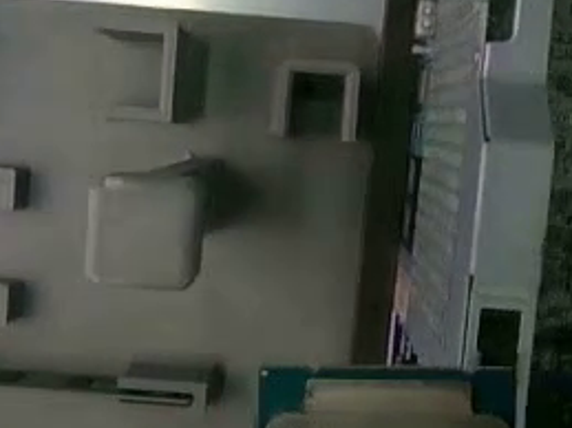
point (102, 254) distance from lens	0.233 meters
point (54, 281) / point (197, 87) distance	0.102 meters
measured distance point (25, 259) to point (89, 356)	0.049 meters
